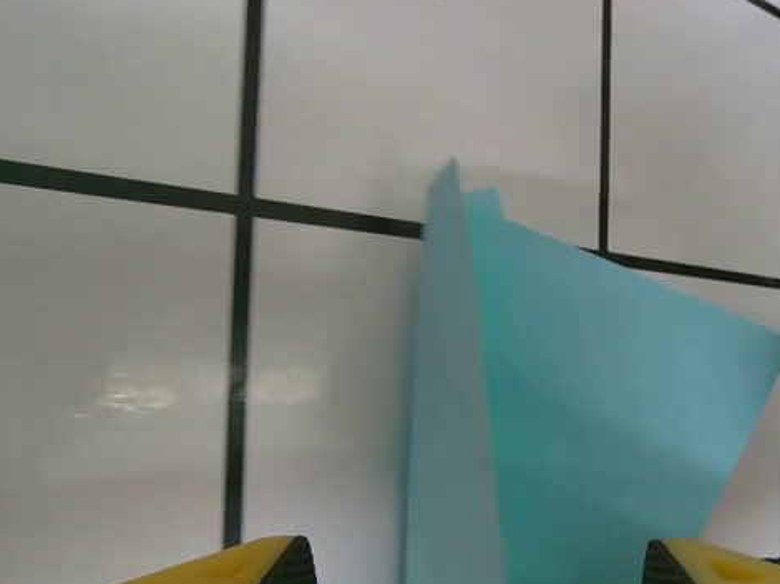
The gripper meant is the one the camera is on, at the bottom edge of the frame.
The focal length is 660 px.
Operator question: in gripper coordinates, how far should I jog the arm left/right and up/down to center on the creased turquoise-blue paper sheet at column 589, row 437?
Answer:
30 mm to the right; 31 mm down
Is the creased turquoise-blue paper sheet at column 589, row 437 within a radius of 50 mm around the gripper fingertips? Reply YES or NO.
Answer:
NO
